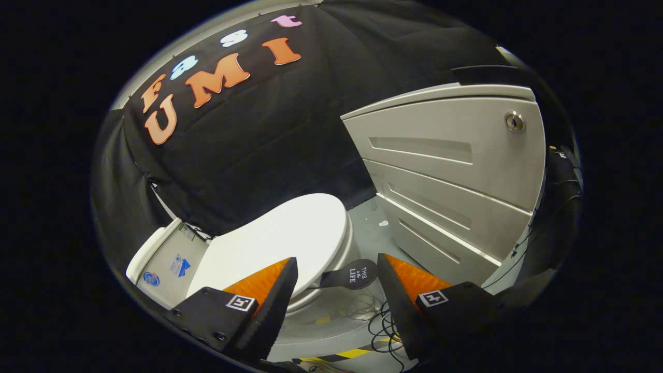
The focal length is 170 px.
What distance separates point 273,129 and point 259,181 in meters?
0.41

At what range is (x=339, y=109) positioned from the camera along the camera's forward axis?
0.92 meters

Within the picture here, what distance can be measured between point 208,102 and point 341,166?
104.0 centimetres

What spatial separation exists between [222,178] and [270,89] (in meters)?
0.73

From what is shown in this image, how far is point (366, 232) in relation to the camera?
2.091 ft

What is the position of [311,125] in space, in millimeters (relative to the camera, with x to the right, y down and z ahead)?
(-149, -471, 940)

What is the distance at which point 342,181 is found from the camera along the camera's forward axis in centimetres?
127.2

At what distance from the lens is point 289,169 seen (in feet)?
3.58

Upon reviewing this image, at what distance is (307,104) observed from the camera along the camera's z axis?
0.85 metres

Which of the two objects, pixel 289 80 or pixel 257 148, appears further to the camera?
pixel 257 148

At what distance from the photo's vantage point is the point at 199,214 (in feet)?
3.32

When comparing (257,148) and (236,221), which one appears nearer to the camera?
(257,148)

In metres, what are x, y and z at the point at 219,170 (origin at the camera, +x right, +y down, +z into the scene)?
(-0.778, -0.177, 0.935)

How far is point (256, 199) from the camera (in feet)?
3.82

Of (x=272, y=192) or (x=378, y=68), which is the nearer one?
(x=378, y=68)

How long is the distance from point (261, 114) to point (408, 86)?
3.090ft

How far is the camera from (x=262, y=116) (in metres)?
0.82

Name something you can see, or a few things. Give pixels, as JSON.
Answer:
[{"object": "round keyhole lock", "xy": [515, 122]}, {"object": "floor", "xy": [368, 217]}, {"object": "pale grey drawer cabinet", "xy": [456, 176]}]
